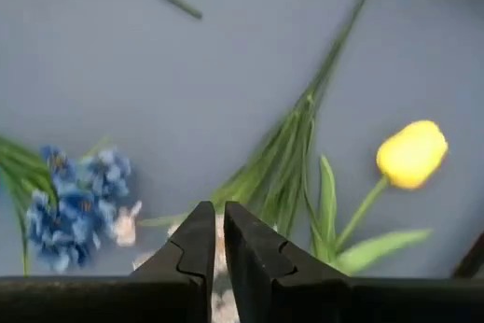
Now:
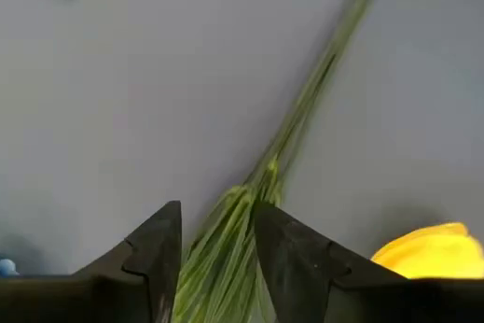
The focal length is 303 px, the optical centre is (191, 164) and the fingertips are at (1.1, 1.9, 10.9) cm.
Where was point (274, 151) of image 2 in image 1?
[311, 89]
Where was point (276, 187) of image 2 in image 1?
[311, 114]
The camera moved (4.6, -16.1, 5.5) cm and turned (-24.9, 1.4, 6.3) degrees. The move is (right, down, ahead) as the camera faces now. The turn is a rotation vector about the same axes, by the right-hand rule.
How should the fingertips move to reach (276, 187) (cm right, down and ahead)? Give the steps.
In image 1: (311, 114)
Lens distortion: small
With the camera's turn undone = (311, 114) rotated by (24.9, -1.4, -6.3) degrees = (310, -57)
Parallax in y = -57 − 187 = -244 px
Pixels from centre = -57 − 164 = -221 px
Depth = (focal length × move down − pixels from centre × move ahead) / parallax = (303 × (-16.1) − (-221) × 5.5) / (-244) = (-4878.3 − (-1215.5)) / (-244) = -3662.8 / (-244) = 15.0 cm
Right of the camera = (x − centre x) × depth / focal length = (276 − 191) × 15.0 / 303 = 4.2 cm
Down from the camera = (y − centre y) × depth / focal length = (187 − 164) × 15.0 / 303 = 1.1 cm
From the fingertips = (right, down, depth) − fingertips = (4.2, 1.1, 15.0) − (1.1, 1.9, 10.9) = (3.1, -0.8, 4.1) cm
Would the fingertips close on that exact spot? no
